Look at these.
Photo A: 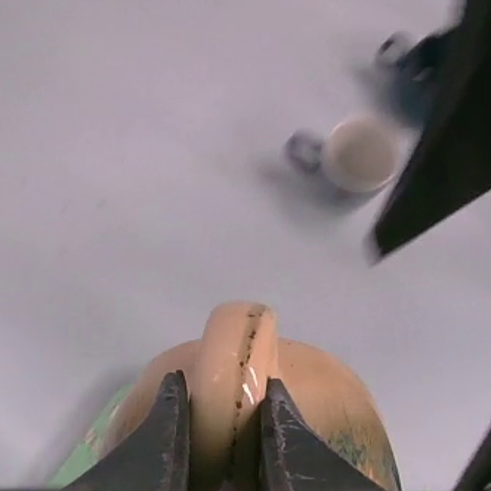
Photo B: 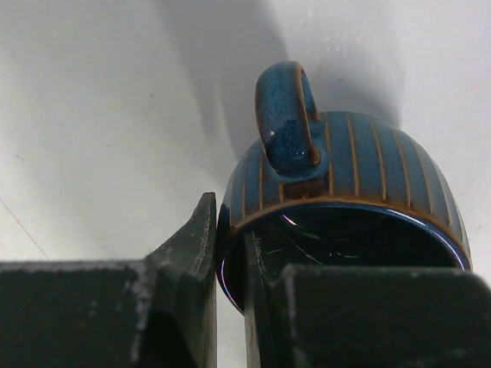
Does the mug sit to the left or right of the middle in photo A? Right
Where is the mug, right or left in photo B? Right
